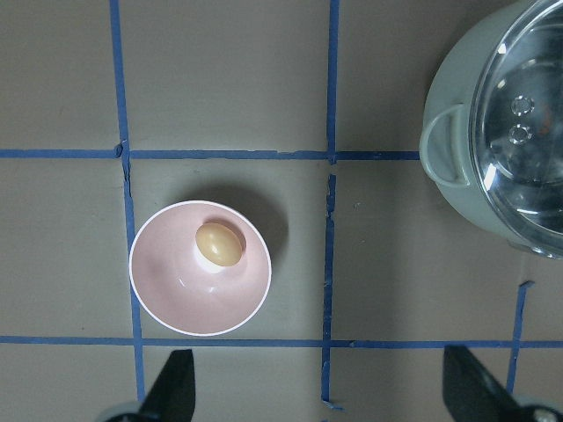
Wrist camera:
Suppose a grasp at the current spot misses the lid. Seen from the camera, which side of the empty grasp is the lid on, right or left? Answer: right
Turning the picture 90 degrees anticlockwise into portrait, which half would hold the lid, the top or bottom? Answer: top
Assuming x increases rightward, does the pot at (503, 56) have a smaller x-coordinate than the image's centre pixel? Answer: no
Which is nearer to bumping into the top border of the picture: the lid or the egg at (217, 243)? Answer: the lid
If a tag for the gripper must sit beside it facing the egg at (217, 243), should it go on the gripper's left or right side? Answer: left
